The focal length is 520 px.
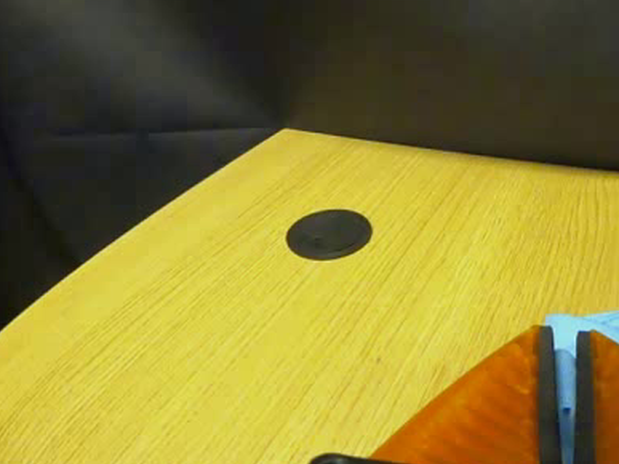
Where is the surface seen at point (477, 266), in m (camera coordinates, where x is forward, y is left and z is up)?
(0.252, -0.084, -0.021)

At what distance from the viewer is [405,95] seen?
0.350 metres

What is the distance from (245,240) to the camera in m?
0.308

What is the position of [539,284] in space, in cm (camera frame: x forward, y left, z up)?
(23.0, -10.9, -3.1)

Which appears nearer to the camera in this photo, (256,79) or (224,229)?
(224,229)

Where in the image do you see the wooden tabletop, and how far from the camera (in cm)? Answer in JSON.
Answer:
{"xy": [221, 338], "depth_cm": 23.9}

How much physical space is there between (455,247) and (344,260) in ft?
0.198

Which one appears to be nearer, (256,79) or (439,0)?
(439,0)

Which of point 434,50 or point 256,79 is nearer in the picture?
point 434,50

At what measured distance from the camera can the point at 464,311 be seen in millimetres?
227

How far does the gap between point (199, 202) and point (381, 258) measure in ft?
0.482

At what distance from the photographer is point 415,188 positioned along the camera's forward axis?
328 mm

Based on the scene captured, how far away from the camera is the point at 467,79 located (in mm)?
313

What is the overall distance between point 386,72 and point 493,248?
0.552ft

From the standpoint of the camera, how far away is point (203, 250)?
1.000ft

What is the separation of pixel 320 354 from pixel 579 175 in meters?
0.220

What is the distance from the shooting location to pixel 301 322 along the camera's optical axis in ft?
0.788

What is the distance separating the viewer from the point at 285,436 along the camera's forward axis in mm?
185
